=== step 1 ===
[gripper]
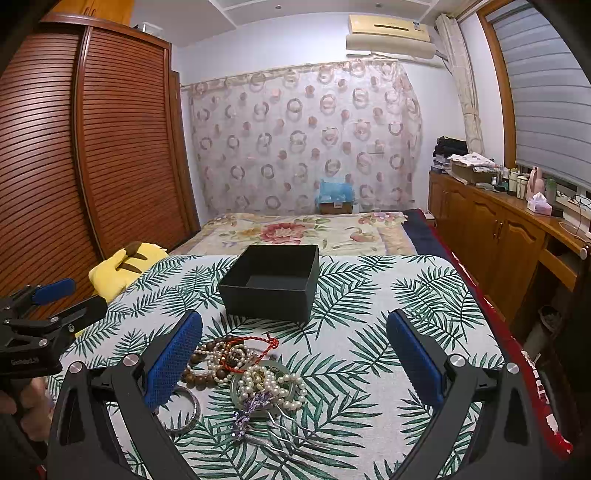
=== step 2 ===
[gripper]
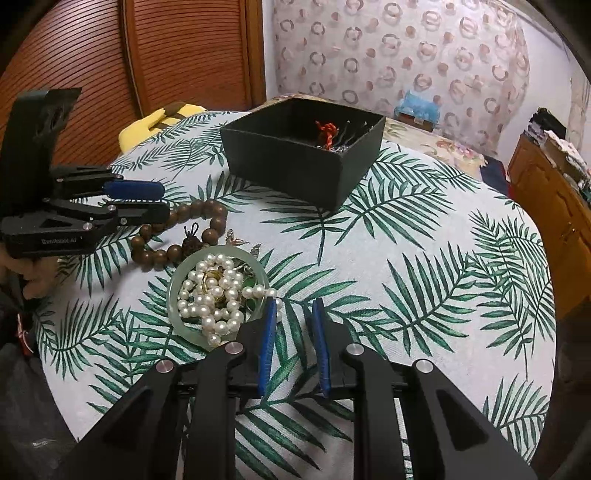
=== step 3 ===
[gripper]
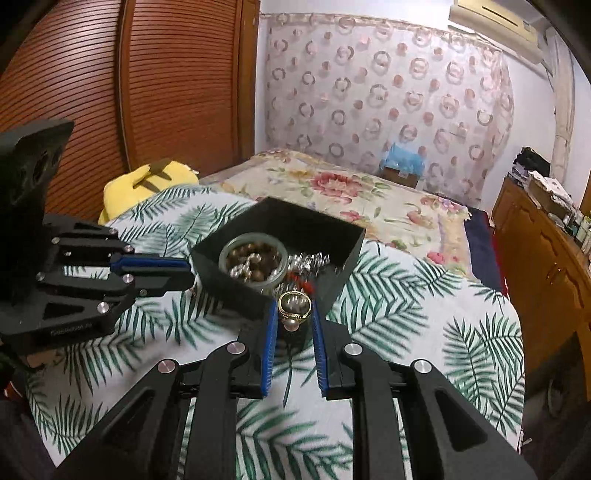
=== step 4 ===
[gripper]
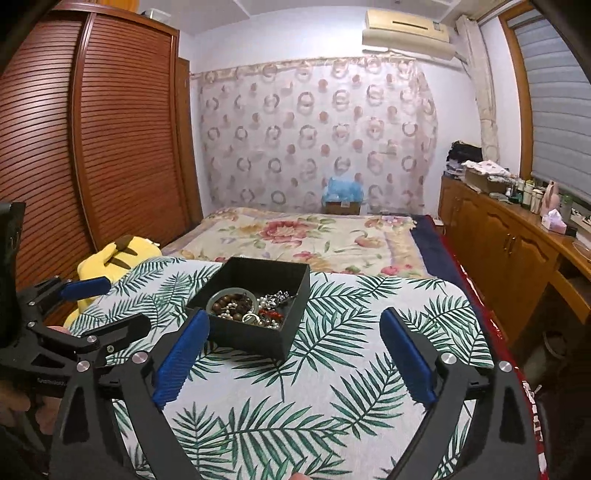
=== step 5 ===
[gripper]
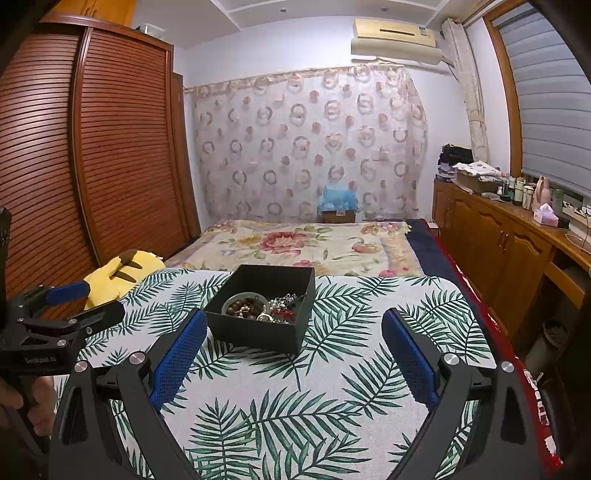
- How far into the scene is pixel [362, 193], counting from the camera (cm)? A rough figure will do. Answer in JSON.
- {"result_cm": 207}
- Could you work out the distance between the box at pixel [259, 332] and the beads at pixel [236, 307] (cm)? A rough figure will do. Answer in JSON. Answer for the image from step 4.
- {"result_cm": 8}
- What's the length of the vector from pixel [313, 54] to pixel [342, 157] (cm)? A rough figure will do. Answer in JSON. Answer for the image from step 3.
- {"result_cm": 105}
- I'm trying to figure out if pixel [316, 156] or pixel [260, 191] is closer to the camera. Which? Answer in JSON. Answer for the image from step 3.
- {"result": "pixel [260, 191]"}
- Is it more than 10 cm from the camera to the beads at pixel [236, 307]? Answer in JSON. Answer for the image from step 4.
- {"result": true}
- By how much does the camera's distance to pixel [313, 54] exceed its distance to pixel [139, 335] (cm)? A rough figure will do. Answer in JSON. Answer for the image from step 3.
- {"result_cm": 130}
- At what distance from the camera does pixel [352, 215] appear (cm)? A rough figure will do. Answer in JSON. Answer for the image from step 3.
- {"result_cm": 91}
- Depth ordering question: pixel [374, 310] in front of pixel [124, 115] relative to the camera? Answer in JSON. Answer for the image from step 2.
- {"result": true}
